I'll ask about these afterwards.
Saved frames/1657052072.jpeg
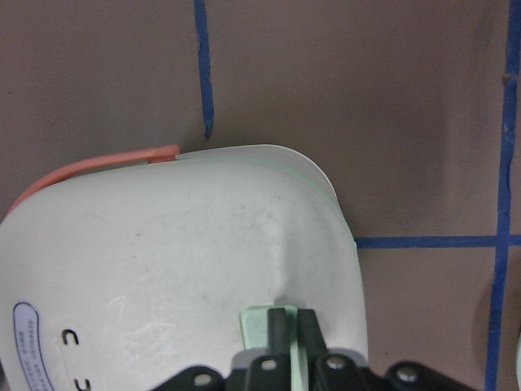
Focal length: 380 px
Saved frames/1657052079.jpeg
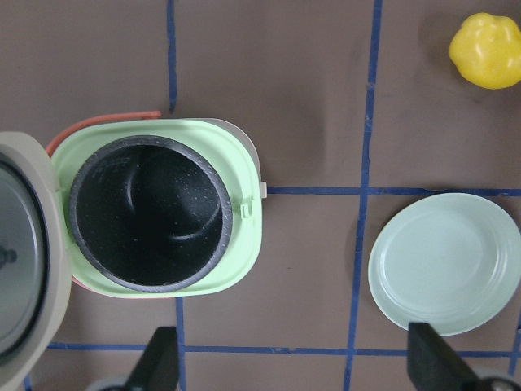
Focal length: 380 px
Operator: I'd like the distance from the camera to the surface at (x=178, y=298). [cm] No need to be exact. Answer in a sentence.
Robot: It's 53cm away.
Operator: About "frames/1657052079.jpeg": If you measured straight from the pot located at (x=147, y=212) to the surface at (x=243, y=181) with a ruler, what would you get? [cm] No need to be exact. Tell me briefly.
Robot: About 17cm apart.
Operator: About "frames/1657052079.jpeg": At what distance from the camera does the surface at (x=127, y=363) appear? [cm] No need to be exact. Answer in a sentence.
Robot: Its depth is about 56cm.
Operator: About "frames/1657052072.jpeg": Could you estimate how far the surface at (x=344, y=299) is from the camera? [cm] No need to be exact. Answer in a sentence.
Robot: It's 16cm away.
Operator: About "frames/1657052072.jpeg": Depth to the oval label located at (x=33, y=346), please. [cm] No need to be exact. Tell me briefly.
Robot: Roughly 18cm from the viewpoint.
